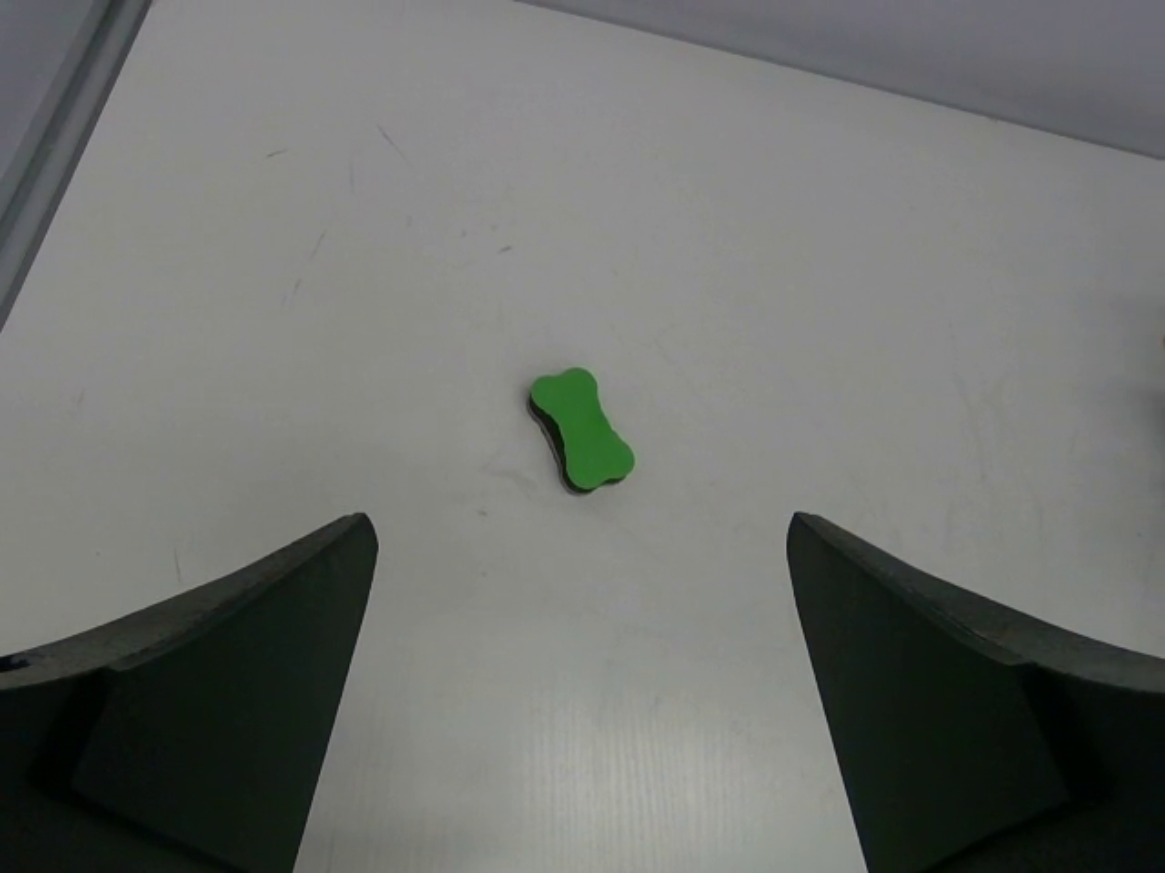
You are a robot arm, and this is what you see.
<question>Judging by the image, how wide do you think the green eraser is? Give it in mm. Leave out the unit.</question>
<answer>36</answer>
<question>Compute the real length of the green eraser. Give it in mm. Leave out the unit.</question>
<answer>71</answer>
